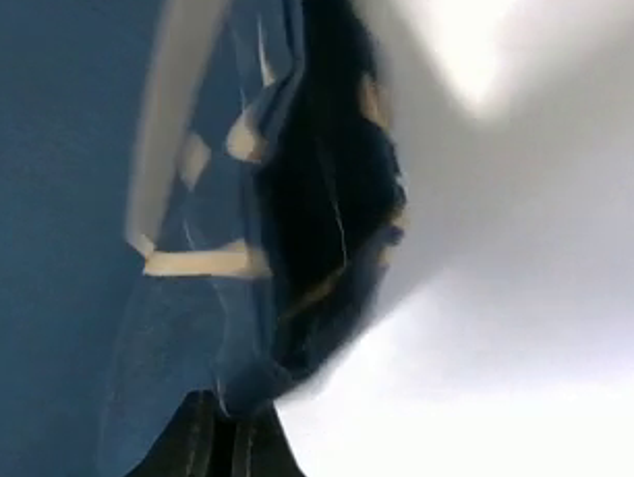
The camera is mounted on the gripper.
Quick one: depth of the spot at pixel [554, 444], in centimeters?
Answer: around 19.2 centimeters
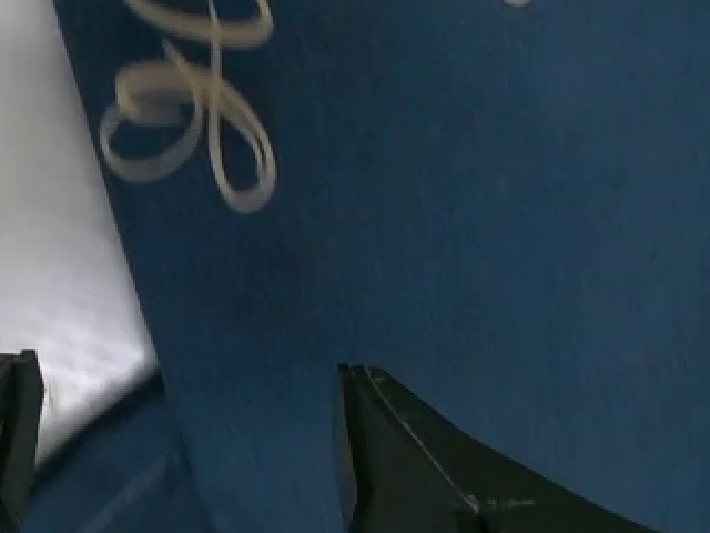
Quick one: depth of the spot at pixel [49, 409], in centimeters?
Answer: around 18.8 centimeters
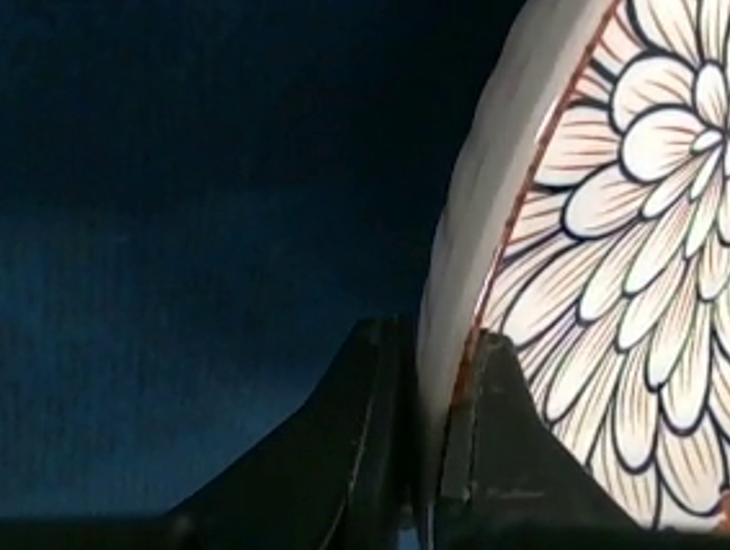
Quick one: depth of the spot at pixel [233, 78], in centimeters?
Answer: around 15.3 centimeters
